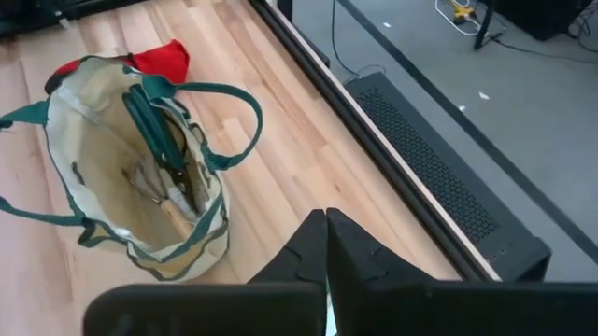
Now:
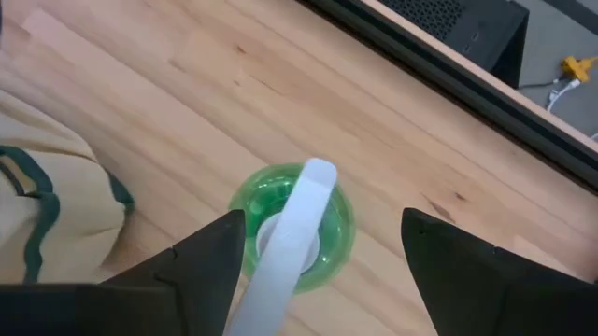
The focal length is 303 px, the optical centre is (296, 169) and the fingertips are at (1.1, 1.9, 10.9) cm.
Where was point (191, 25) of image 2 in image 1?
[314, 161]
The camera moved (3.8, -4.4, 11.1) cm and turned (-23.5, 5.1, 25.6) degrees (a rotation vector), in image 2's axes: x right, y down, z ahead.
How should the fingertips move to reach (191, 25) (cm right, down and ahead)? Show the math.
In image 1: (314, 161)
Lens distortion: small
Corrected for the turn = (314, 161) rotated by (23.5, -5.1, -25.6) degrees = (253, 30)
Parallax in x = 253 - 191 = 62 px
Pixels from centre = 253 - 296 = -43 px
Depth = (focal length × move right - pixels from centre × move ahead) / parallax = (303 × 3.8 - (-43) × 11.1) / 62 = (1151.4 - (-477.3)) / 62 = 1628.7 / 62 = 26.3 cm
Right of the camera ≈ -9.3 cm
Down from the camera ≈ -12.7 cm
From the fingertips = (right, down, depth) - fingertips = (-9.3, -12.7, 26.3) - (1.1, 1.9, 10.9) = (-10.4, -14.6, 15.4) cm
Between the fingers? no
